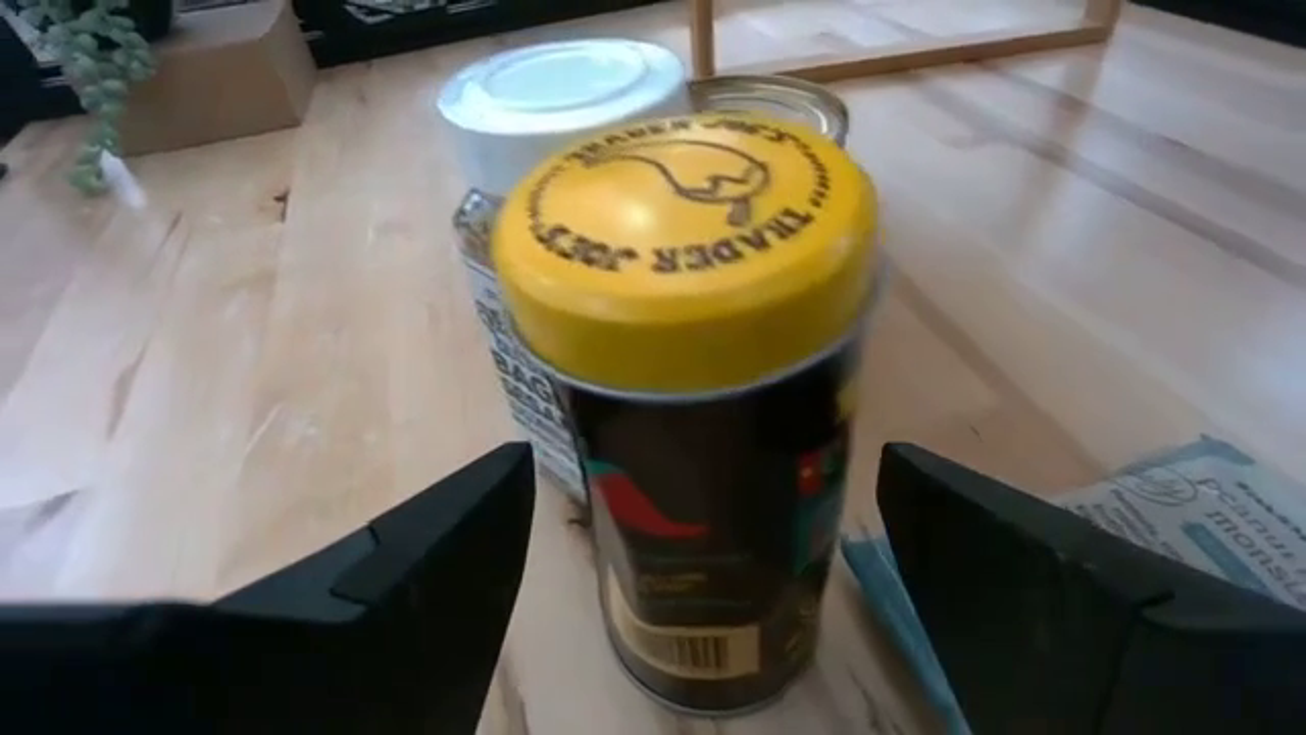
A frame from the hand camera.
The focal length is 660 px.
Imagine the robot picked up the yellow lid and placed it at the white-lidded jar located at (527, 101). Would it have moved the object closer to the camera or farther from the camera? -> farther
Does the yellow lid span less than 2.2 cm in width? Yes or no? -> no
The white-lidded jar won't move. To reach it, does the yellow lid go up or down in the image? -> up
